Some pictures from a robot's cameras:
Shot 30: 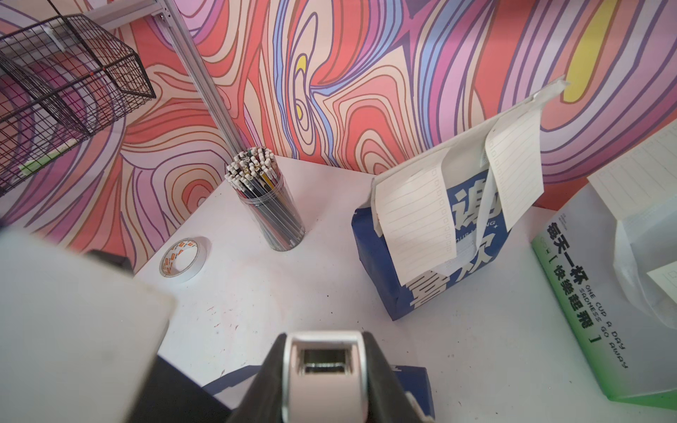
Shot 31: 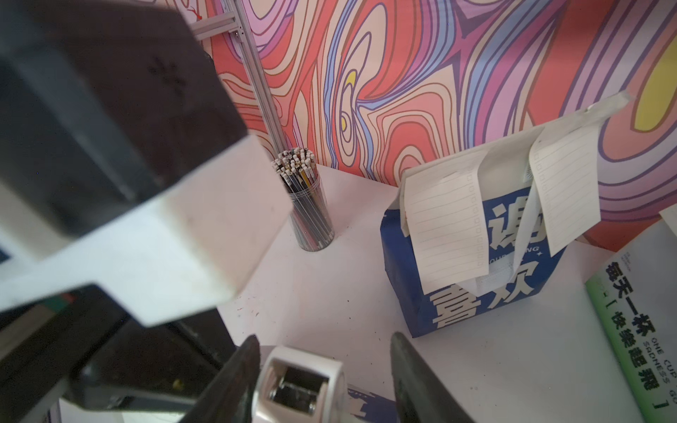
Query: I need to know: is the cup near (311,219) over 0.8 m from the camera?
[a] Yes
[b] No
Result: [b] No
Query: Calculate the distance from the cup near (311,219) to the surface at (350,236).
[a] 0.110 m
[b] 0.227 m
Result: [a] 0.110 m
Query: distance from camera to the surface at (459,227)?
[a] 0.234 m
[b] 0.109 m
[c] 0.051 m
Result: [a] 0.234 m
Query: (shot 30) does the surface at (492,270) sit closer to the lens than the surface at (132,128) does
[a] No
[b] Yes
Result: [b] Yes
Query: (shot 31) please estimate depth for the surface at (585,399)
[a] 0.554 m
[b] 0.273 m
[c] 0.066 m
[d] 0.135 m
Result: [b] 0.273 m
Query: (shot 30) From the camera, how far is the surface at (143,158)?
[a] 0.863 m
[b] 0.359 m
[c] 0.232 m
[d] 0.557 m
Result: [d] 0.557 m
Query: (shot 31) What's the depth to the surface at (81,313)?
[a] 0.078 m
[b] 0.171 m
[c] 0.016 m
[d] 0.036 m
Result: [a] 0.078 m
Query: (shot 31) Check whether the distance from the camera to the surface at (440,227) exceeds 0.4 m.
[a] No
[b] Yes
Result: [a] No
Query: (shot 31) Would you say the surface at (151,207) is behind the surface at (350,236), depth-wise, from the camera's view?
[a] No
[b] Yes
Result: [a] No
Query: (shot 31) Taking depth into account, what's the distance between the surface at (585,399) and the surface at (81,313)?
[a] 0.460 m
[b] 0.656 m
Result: [a] 0.460 m
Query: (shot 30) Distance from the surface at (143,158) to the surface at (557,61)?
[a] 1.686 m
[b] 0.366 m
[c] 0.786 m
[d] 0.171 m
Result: [c] 0.786 m
